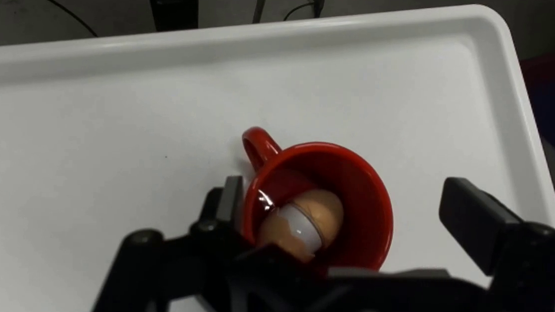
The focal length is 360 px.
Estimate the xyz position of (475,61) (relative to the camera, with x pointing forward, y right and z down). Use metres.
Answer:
(0.339, 0.182, -0.088)

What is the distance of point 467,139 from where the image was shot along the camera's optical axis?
32.7 cm

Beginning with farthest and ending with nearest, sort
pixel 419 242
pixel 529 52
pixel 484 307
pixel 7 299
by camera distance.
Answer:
pixel 529 52 → pixel 419 242 → pixel 7 299 → pixel 484 307

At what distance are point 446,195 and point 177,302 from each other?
0.202 metres

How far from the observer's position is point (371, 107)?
315 millimetres

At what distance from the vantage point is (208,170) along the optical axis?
0.283 m

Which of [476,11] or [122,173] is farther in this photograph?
[476,11]

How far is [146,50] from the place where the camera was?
27.4cm

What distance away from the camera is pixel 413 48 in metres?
0.330

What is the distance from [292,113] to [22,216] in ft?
0.697

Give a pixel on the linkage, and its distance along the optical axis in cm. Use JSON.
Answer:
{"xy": [186, 262], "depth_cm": 11.2}

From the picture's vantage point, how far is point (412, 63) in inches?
12.91

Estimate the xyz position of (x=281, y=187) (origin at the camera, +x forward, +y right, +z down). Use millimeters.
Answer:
(260, 3, 22)

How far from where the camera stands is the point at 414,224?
308 mm

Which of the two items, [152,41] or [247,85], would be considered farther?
[247,85]

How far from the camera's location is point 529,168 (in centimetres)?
31.5

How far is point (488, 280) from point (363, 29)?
0.238 metres

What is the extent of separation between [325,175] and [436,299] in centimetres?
15.9
